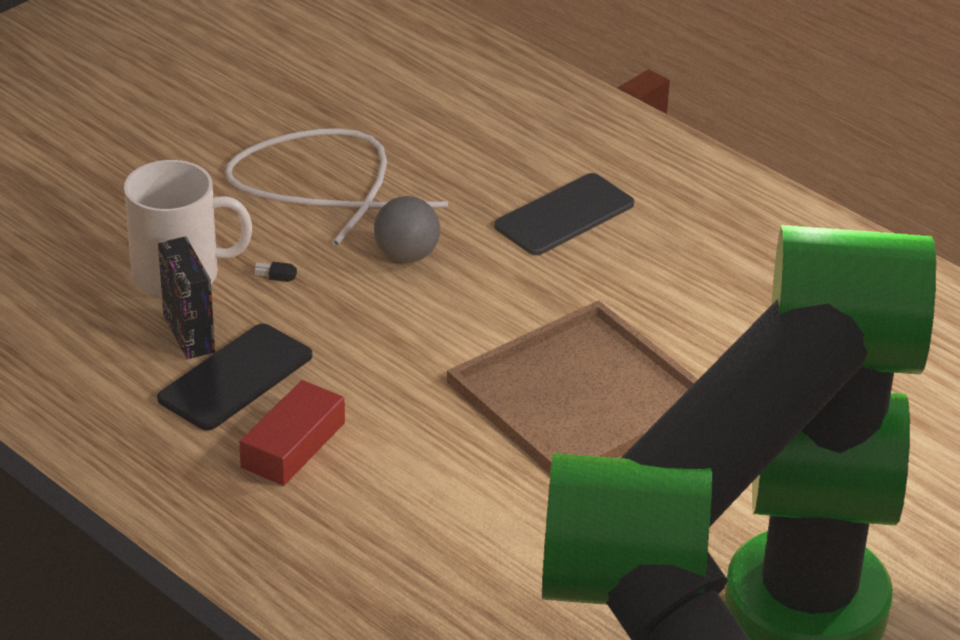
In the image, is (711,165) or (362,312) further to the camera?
(711,165)

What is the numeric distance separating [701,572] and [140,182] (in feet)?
2.893

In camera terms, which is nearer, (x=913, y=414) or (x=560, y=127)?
(x=913, y=414)

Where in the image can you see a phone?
(564, 214)

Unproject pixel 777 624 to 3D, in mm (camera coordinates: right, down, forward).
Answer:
(246, 251, 1979)

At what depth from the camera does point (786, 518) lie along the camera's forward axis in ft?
6.376

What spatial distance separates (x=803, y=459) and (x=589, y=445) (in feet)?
1.145

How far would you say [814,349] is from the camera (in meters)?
1.780

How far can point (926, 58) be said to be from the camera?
14.351ft

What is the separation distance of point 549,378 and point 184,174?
0.419 m

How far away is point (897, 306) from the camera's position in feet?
5.886

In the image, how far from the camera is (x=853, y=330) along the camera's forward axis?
70.76 inches

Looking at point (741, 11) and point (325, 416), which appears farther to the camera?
point (741, 11)

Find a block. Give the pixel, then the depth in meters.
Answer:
[292, 432], 2.154 meters

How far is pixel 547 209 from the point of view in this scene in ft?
8.109

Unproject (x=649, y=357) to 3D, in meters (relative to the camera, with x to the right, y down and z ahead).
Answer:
(0.162, 0.036, 2.295)

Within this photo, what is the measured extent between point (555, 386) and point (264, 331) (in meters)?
0.287

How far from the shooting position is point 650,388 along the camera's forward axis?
226.0 centimetres

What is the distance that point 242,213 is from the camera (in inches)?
92.03
